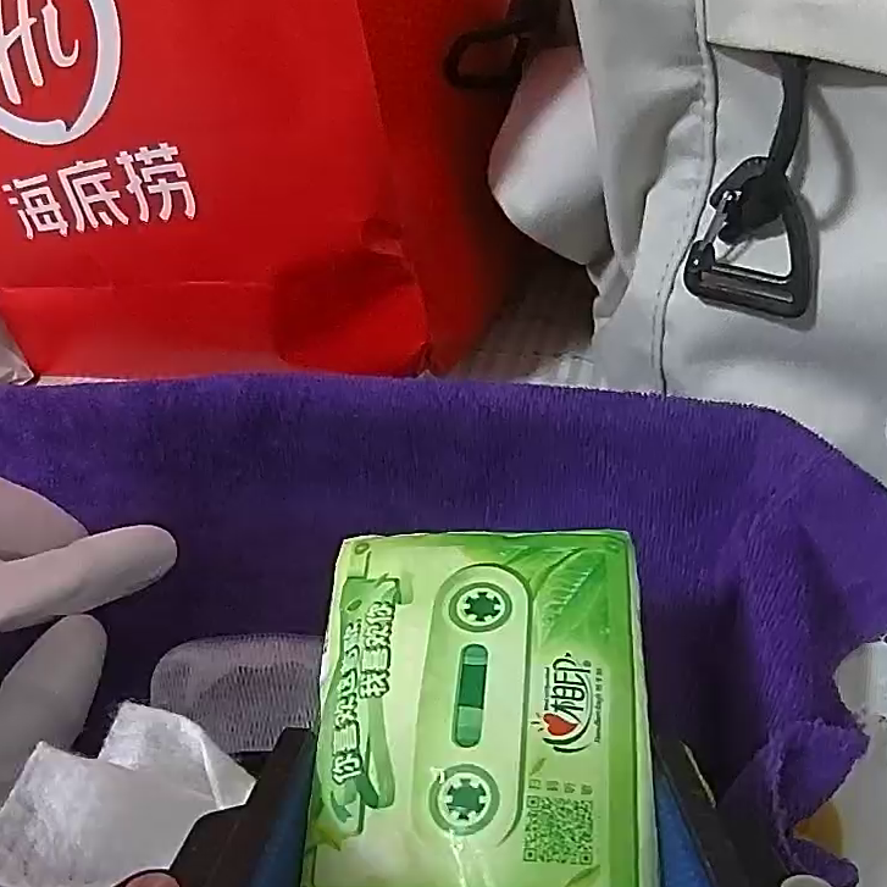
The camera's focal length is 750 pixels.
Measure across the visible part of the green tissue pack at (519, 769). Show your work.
Actual span ~ 4.8 cm
Edge pixels: (316, 769), (650, 769)
Span in the image = 650 - 316 = 334 px
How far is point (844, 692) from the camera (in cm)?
17.3
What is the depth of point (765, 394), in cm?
18.2
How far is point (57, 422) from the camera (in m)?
0.23
